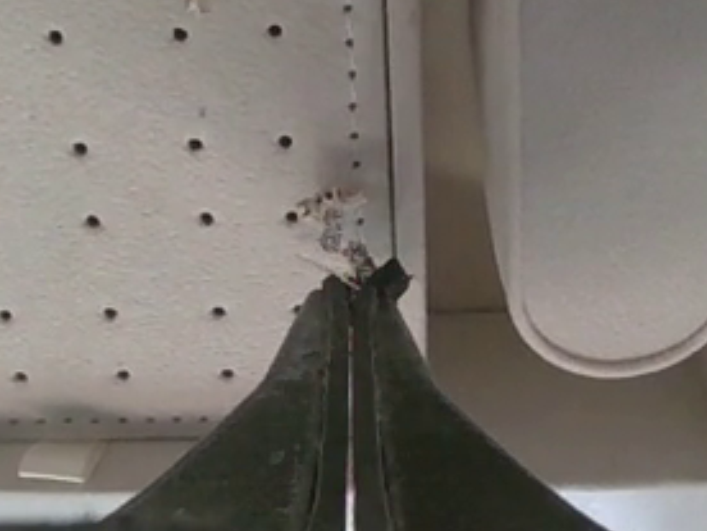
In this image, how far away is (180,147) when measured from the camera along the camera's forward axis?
15.1cm

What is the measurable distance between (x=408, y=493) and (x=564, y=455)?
0.10 metres

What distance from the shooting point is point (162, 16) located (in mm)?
140

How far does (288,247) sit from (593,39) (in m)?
0.05

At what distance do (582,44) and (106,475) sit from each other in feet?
0.33

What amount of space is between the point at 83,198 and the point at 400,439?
0.257 feet

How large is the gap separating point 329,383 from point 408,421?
0.01 m

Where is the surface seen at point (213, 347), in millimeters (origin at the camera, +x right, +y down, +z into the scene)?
(-21, 12, 171)

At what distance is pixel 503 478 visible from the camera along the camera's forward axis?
0.288ft

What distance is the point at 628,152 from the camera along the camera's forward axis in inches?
5.41

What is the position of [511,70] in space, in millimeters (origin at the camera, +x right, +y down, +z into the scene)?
(19, -23, 131)

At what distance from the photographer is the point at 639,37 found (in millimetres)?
128

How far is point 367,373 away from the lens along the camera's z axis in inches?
4.39

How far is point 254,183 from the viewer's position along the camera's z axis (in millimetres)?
154

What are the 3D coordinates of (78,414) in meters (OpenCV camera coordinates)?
(-0.044, 0.023, 0.179)

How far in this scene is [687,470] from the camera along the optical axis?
171 millimetres

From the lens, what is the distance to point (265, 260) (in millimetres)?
161

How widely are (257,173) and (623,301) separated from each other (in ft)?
0.17
